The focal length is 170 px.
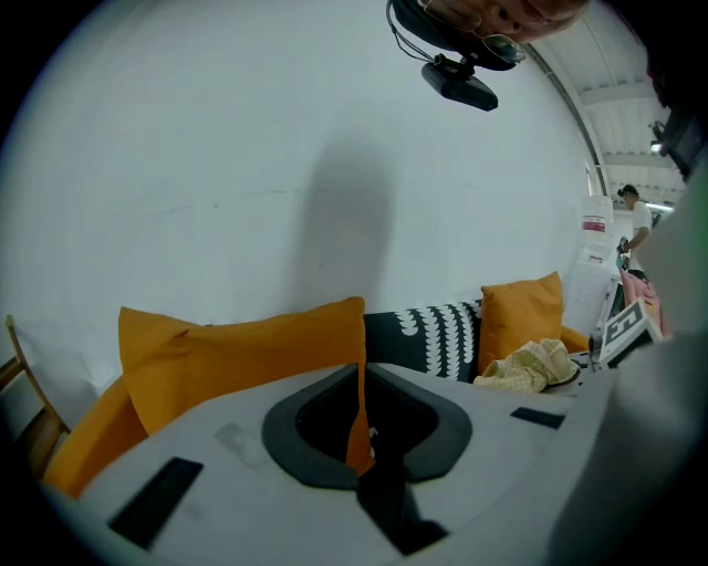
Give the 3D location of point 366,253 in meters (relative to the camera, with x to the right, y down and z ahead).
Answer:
(0.025, -0.065, 0.377)

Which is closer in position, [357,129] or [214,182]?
[214,182]

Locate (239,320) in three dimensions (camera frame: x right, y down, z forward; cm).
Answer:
(-27.3, 9.0, 34.1)

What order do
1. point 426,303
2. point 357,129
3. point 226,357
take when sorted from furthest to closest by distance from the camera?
point 426,303, point 357,129, point 226,357

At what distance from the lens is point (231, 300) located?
0.329 meters

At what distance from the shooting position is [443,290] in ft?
1.491

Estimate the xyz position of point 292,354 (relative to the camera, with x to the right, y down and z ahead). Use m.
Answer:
(-0.084, 0.097, 0.205)

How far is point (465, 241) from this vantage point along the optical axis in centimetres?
43.4

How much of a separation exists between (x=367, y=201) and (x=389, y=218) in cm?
6.4

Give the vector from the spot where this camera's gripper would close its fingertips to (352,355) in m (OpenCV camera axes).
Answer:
(-0.013, 0.053, 0.119)

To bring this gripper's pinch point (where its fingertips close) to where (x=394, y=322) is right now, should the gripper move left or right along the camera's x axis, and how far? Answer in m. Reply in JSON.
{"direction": "right", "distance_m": 0.085}

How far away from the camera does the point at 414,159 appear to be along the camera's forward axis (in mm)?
339

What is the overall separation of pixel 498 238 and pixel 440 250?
27.6cm

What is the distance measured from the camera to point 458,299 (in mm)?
479

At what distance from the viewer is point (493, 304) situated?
0.349 meters

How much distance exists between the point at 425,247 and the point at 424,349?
263 mm

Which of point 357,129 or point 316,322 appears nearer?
point 316,322

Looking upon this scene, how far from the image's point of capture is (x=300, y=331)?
21.4 cm

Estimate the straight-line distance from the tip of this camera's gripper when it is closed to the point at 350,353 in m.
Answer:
0.128

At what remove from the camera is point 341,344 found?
0.225 metres

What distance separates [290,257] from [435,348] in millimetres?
418

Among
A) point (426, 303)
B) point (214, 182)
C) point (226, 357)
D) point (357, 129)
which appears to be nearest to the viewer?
point (226, 357)

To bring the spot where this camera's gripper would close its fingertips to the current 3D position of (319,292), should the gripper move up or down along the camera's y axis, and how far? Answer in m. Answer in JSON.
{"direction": "up", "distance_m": 0.029}

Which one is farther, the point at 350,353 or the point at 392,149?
the point at 392,149

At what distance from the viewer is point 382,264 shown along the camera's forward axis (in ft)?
1.287

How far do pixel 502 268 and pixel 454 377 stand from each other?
1.445 ft

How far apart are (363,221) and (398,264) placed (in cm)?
13.6
